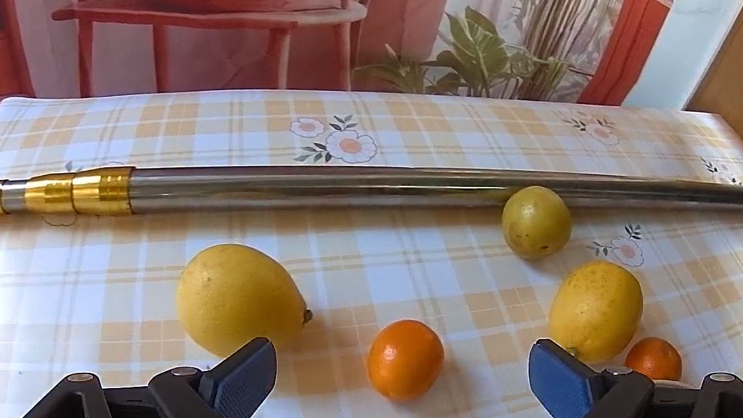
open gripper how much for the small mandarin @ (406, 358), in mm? Something like 37 millimeters.
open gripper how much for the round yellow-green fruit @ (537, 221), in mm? Something like 46 millimeters.
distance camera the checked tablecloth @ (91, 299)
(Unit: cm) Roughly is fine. The depth is 23 centimeters.
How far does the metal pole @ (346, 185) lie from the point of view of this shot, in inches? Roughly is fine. 12 inches.
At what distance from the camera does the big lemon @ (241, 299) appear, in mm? Approximately 199 millimeters.
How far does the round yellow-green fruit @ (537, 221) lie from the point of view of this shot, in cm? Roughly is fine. It's about 29 centimeters away.
